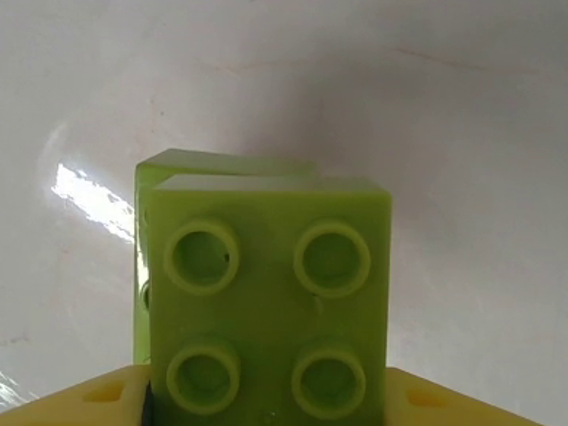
| farther of the surface at (x=175, y=126) and the surface at (x=321, y=380) | surface at (x=175, y=126) |
| estimated depth of the surface at (x=492, y=213) (cm) | 15.3 |
| estimated depth of the surface at (x=177, y=204) (cm) | 7.3 |
| range the surface at (x=177, y=204) to the surface at (x=427, y=339) (cm) | 11.3 |
| the surface at (x=140, y=159) vs the surface at (x=304, y=282) farther | surface at (x=140, y=159) |
| the surface at (x=427, y=339) distance from viewpoint (cm) | 16.5 |
